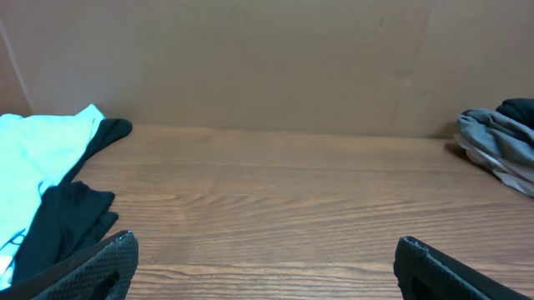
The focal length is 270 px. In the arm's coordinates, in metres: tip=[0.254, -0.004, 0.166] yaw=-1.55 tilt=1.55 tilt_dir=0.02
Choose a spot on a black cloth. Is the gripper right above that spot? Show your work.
Black cloth: at (73, 221)
Going straight down, the gripper lands: below the picture
Error right in the picture ≈ -0.202 m
Error up in the picture ≈ 0.160 m
Picture right, in the arm's axes = (cos(yaw), sin(yaw)) = (cos(-1.55), sin(-1.55)) = (0.021, -1.000)
Picture up, in the arm's axes = (-sin(yaw), cos(yaw)) = (1.000, 0.021)
Move = error right × picture right + error up × picture up = -0.202 × (0.021, -1.000) + 0.160 × (1.000, 0.021) = (0.156, 0.205) m
Goal = tip + move = (0.254, -0.004) + (0.156, 0.205) = (0.410, 0.201) m
Length of the move = √(0.156² + 0.205²) = 0.258 m
Lined up (within 0.02 m)? 0.258 ≥ 0.02, so no
